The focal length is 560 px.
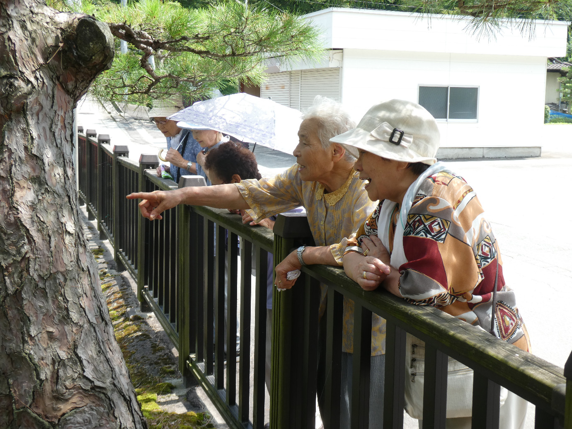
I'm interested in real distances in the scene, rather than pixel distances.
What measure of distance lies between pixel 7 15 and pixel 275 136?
2.28 m

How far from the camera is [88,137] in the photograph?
862 centimetres

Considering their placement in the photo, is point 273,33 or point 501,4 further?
point 273,33

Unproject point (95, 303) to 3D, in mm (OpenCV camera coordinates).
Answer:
(-777, 362, 2297)

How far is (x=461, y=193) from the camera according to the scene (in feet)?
5.63

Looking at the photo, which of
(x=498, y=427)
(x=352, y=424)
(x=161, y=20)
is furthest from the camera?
(x=161, y=20)

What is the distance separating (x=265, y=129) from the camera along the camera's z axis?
4168 mm

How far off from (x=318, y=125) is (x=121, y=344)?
2733 millimetres

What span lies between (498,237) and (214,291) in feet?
18.8

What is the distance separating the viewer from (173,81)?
607cm

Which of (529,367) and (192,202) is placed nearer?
(529,367)

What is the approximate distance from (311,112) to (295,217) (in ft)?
2.06

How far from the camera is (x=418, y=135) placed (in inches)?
73.5

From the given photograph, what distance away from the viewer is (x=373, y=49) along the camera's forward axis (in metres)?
17.9

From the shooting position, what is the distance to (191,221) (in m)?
3.29

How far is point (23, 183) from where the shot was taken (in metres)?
2.07

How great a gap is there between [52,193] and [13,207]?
15cm

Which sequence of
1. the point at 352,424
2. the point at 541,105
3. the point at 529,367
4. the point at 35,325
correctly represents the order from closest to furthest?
the point at 529,367, the point at 352,424, the point at 35,325, the point at 541,105

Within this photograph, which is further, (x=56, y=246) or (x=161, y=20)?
(x=161, y=20)

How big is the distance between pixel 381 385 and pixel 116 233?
4.34 m

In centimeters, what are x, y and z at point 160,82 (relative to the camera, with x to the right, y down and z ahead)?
(-137, -144, 617)

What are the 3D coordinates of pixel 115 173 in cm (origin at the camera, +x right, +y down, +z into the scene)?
(-178, -43, 589)

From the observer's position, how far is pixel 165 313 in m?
4.05
